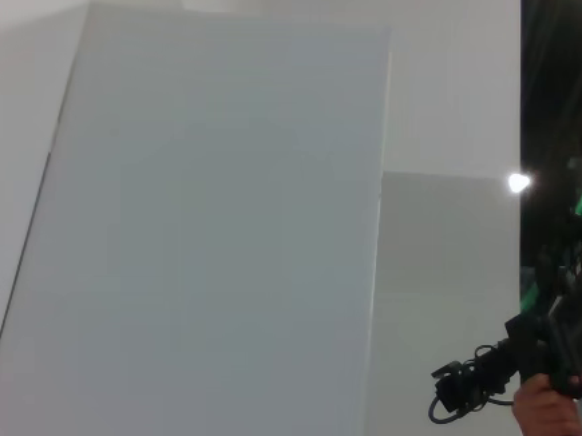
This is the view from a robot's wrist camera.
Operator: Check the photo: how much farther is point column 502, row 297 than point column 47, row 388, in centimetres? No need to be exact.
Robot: 90 centimeters
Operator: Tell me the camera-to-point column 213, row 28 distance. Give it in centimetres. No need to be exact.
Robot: 104 centimeters
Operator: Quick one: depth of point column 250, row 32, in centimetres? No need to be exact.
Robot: 104 centimeters
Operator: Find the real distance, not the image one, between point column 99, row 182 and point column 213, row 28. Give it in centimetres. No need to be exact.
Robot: 25 centimeters
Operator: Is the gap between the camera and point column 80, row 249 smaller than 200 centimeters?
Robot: yes
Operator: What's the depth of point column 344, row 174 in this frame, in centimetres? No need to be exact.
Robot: 96 centimeters
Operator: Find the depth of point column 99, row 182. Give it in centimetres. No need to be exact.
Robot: 95 centimeters
